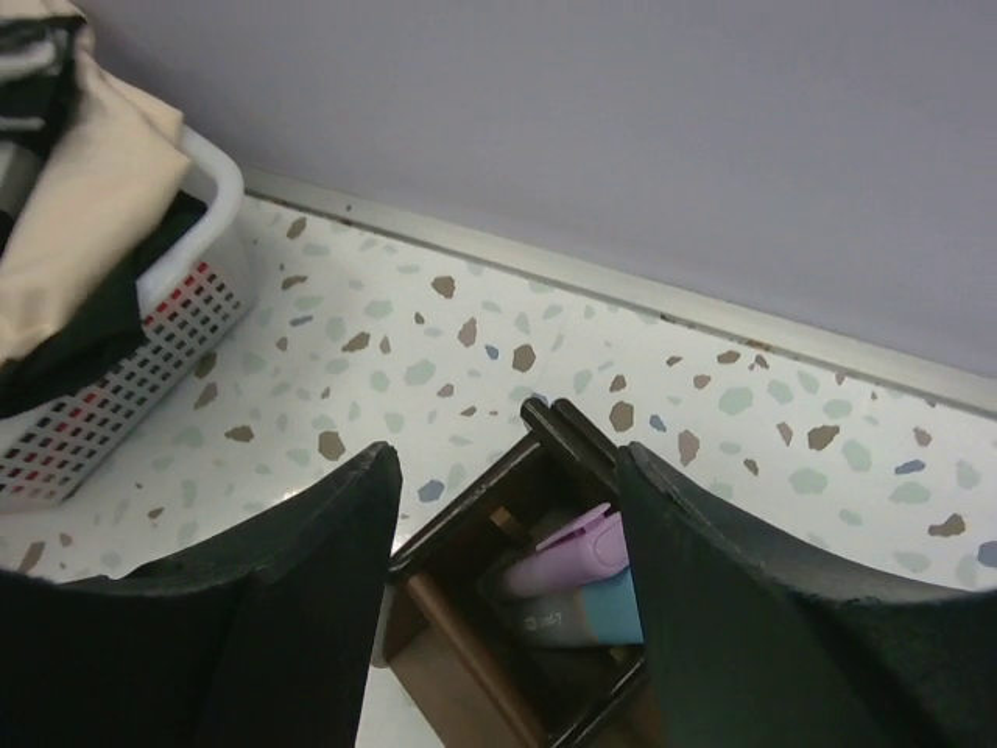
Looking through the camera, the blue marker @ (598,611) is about 7.8 inches away.
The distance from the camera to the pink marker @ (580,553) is 7.5 inches.
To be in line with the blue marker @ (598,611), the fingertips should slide 1.2 inches right.
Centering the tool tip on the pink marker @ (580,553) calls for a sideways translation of 0.9 inches right.
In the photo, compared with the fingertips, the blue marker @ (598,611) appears lower.
